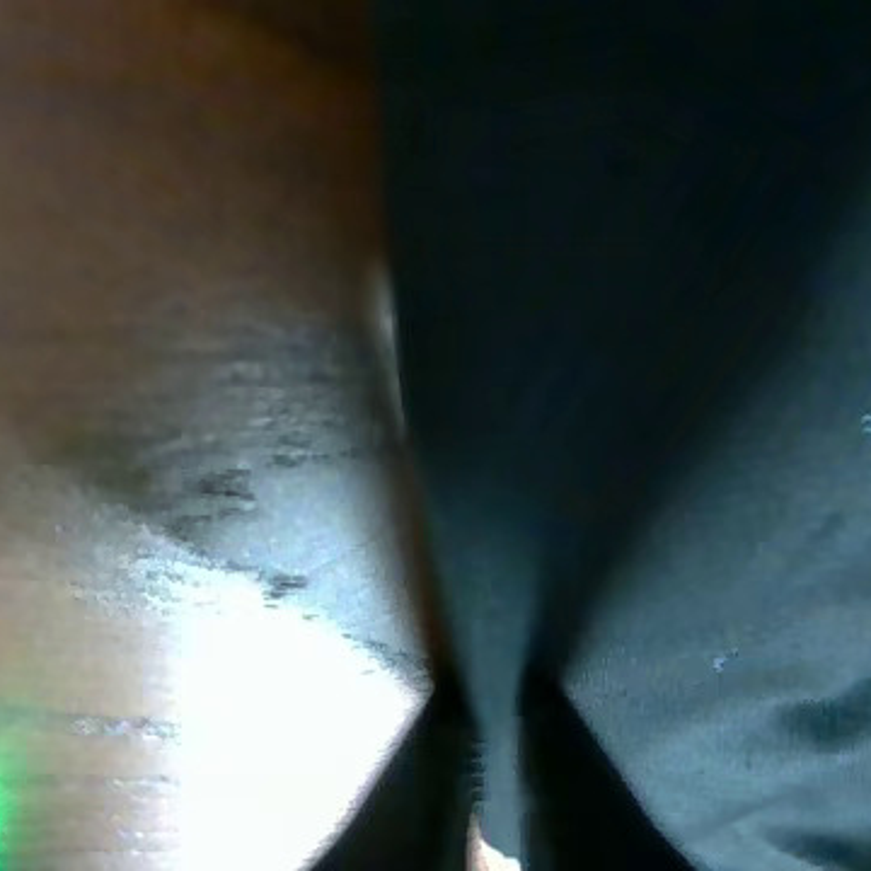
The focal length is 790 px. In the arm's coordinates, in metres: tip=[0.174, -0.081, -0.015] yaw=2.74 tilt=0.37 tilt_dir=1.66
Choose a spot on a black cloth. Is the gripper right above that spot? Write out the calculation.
Black cloth: pixel (826, 245)
Where the gripper would land: (485, 702)
Gap right in the image: about 0.024 m
Gap up in the image: about 0.061 m
Image right, in the arm's axes = (cos(yaw), sin(yaw)) = (cos(2.74), sin(2.74)) = (-0.920, 0.391)
Image up, in the arm's axes = (-sin(yaw), cos(yaw)) = (-0.391, -0.920)
Move = gap right * image right + gap up * image up = 0.024 * (-0.920, 0.391) + 0.061 * (-0.391, -0.920) = (-0.046, -0.047) m
Target = tip + move = (0.174, -0.081) + (-0.046, -0.047) = (0.128, -0.128) m
Length of the move = sqrt((-0.046)^2 + (-0.047)^2) = 0.066 m
Lined up (within 0.02 m)? 0.066 >= 0.02, so no
